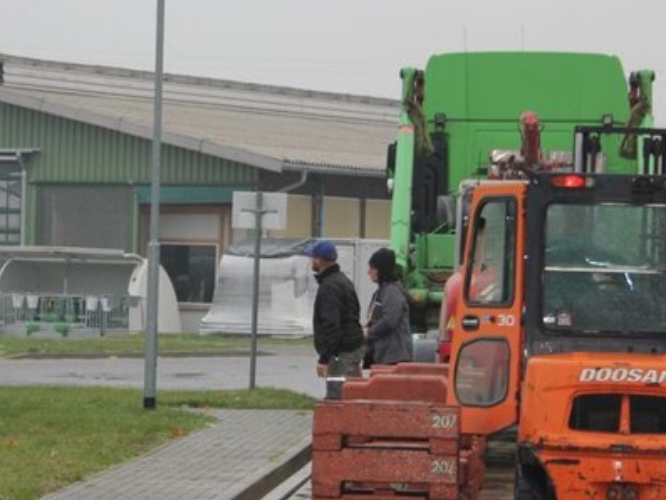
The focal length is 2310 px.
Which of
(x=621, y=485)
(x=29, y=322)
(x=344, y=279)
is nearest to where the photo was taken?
(x=621, y=485)

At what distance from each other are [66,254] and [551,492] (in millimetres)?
41080

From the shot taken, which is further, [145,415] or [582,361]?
[145,415]

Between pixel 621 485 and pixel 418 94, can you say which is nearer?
pixel 621 485

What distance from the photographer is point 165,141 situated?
5860 centimetres

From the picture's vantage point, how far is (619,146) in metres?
23.7

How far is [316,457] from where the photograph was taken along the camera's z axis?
51.3ft

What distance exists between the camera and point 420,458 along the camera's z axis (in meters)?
15.6

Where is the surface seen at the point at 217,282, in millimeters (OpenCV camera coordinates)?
(-2752, 777, 54930)

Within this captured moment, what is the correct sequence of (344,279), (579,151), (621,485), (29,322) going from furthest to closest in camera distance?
1. (29,322)
2. (344,279)
3. (579,151)
4. (621,485)

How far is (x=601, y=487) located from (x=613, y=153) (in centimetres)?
960

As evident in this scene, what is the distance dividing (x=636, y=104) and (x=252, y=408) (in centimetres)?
598

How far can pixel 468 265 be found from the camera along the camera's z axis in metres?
18.0

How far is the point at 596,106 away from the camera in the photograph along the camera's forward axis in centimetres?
2530

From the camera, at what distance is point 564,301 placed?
52.3 ft

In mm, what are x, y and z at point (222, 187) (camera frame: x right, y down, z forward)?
(-2818, -1603, 58839)

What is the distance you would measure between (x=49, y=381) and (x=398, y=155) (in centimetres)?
1042

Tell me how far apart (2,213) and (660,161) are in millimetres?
46149

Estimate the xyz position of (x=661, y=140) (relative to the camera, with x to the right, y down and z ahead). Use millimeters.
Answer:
(2450, -818, 17442)

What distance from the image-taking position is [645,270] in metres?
15.8

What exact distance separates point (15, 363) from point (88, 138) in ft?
70.7

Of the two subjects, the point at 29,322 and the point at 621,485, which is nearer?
the point at 621,485

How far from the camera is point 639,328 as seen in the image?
1578cm
